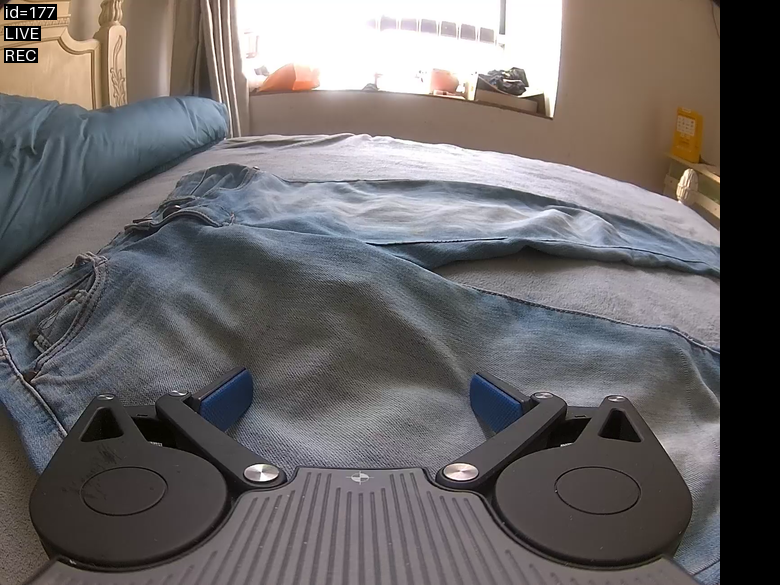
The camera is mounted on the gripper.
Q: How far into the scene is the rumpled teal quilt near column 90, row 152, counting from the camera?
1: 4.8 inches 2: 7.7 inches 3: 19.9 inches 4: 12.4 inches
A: 4: 12.4 inches
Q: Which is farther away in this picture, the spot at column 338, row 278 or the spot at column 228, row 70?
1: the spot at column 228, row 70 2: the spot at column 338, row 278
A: 1: the spot at column 228, row 70
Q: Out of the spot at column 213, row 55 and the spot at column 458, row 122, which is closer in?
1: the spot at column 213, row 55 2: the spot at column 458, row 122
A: 1: the spot at column 213, row 55
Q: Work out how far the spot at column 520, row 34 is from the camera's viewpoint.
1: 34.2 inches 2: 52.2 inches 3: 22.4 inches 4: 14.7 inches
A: 2: 52.2 inches
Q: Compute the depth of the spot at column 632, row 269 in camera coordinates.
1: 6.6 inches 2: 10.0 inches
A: 2: 10.0 inches
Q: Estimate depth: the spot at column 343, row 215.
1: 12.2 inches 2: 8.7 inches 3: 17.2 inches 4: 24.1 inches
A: 1: 12.2 inches
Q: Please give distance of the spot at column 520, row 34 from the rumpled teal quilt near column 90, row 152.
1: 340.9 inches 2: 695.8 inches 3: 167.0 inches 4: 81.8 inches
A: 4: 81.8 inches
